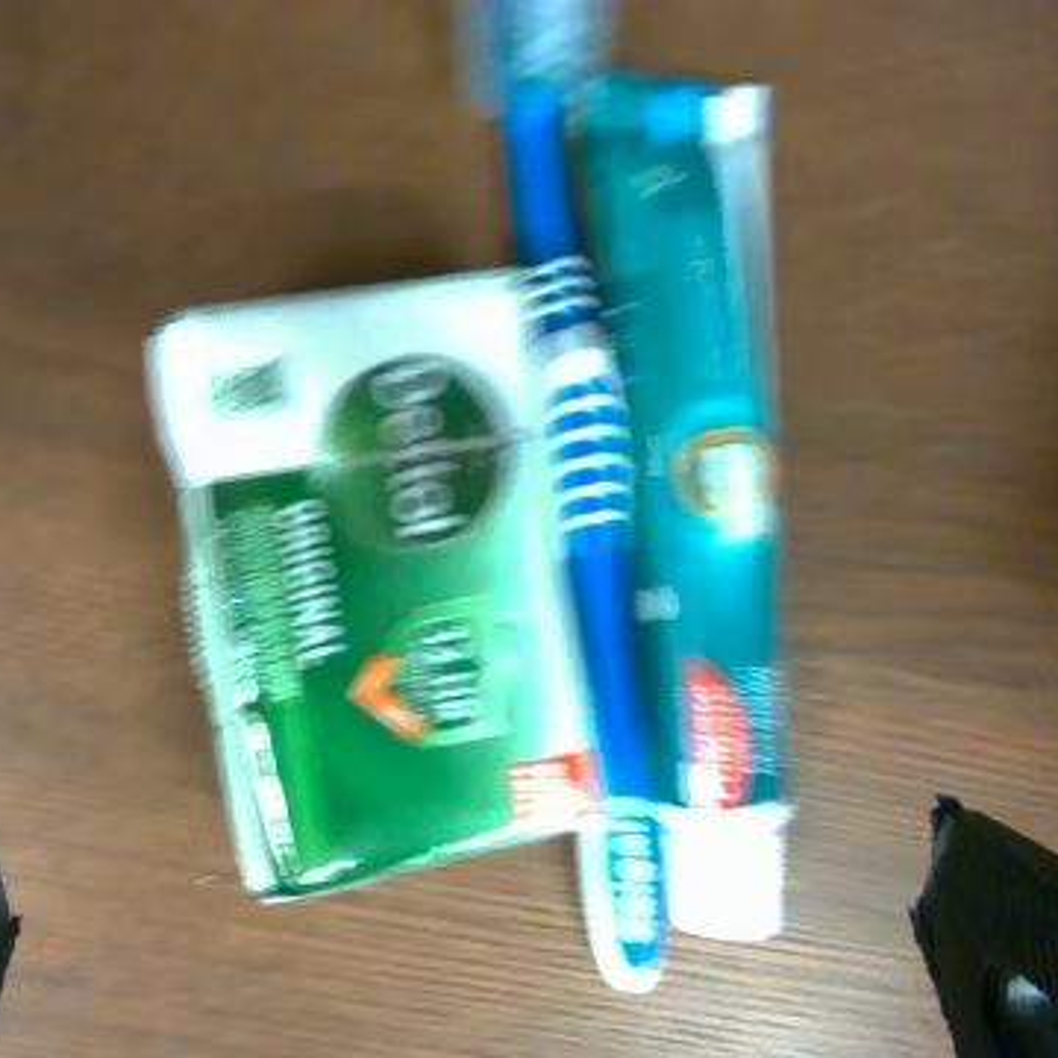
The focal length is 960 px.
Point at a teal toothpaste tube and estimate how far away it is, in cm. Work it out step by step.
Pixel: (677, 133)
Opposite edges: (672, 81), (702, 933)
Size in the image = √((702 − 672)² + (933 − 81)²) = 853 px
True size ≈ 14.6 cm
Depth = focal length × true size / size in the image = 960 × 14.6 / 853 = 16.4 cm
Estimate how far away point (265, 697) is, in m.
0.135
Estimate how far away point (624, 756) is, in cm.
16.1
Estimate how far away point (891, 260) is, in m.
0.180
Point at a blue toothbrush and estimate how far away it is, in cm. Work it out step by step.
Pixel: (583, 409)
Opposite edges: (547, 87), (639, 990)
Size in the image = √((639 − 547)² + (990 − 87)²) = 908 px
True size ≈ 16.0 cm
Depth = focal length × true size / size in the image = 960 × 16.0 / 908 = 16.9 cm
